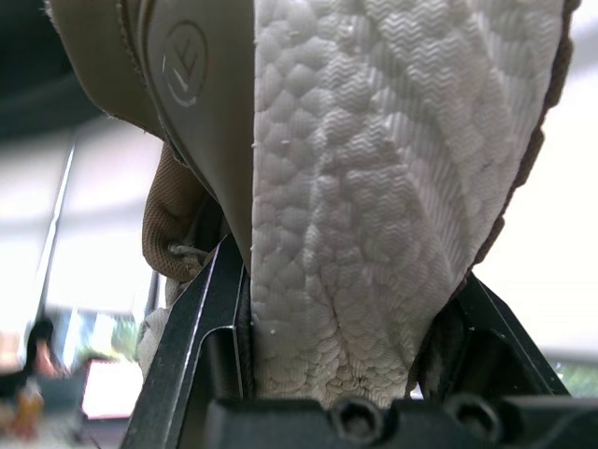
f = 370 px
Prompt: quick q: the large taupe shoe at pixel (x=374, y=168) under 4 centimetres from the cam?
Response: nope

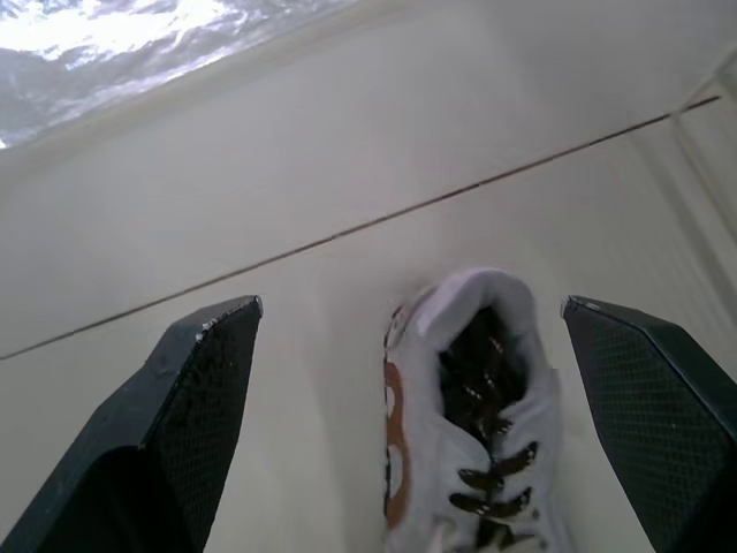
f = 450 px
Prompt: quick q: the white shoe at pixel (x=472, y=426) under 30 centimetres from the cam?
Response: yep

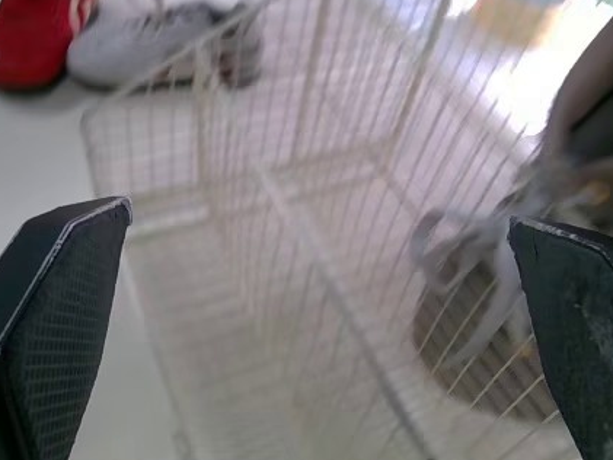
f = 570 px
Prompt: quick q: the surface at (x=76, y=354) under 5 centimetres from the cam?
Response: nope

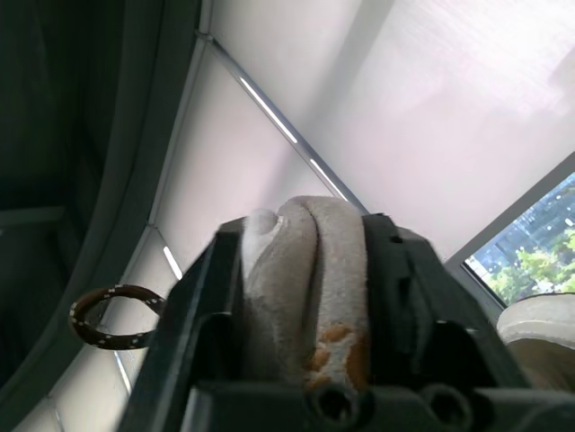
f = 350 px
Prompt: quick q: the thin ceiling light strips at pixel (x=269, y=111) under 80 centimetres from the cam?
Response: nope

